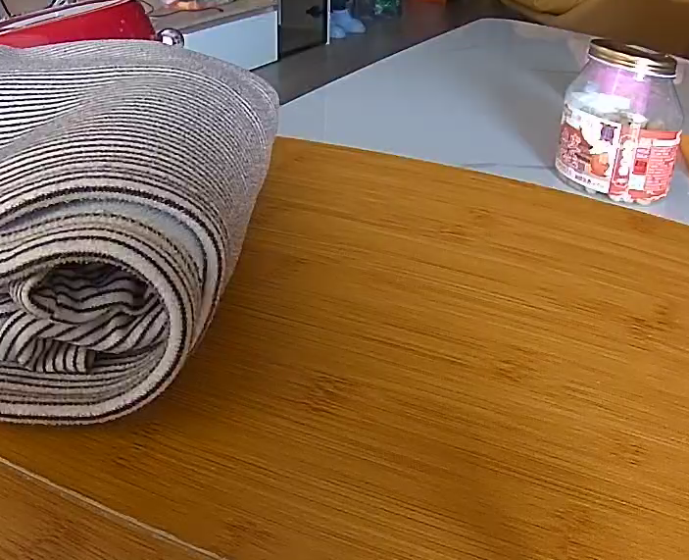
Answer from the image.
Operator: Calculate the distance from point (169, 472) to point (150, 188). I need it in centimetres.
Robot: Approximately 7.3 cm.
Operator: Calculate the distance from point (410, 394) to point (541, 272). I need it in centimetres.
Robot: Approximately 9.8 cm.
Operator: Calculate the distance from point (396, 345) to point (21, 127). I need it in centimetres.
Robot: Approximately 14.7 cm.
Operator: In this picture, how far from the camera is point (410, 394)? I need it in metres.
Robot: About 0.214 m from the camera.
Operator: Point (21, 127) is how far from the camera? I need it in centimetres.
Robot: Close to 23.1 cm.
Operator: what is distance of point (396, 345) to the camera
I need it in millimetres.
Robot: 234 mm, roughly.
